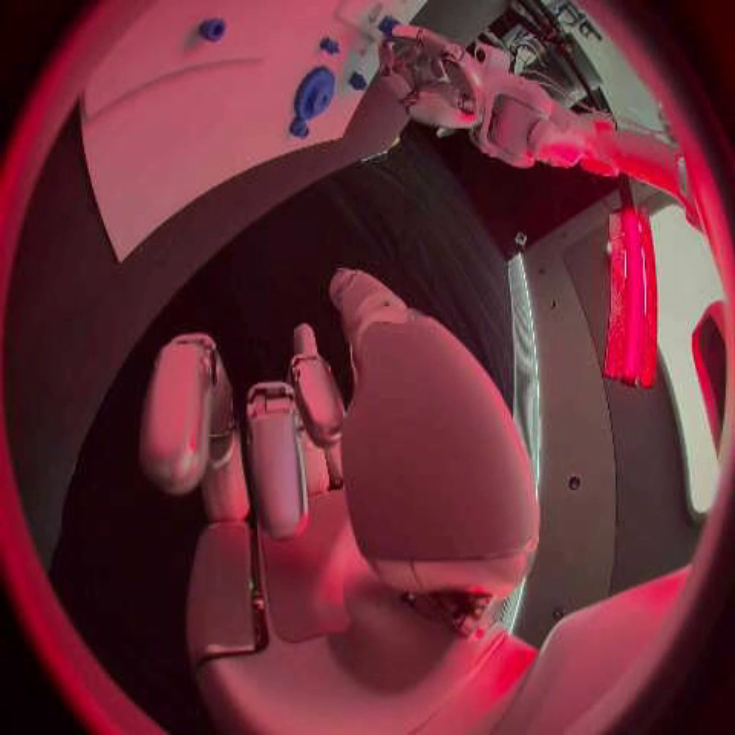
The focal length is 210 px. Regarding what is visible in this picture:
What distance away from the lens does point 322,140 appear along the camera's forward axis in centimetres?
26.6

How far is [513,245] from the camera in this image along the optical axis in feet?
7.531

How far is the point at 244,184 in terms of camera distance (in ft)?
0.662

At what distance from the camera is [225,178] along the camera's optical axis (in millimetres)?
165

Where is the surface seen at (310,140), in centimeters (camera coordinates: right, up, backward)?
(-8.0, 28.6, -24.1)

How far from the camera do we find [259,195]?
9.84 inches

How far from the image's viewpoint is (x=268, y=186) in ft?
0.829

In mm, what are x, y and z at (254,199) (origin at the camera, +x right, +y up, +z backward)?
(-162, 206, -249)

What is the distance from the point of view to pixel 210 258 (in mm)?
243

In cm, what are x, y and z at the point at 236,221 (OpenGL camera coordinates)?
(-18.7, 17.7, -24.6)

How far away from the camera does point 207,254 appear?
9.14 inches

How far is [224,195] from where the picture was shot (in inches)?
7.23
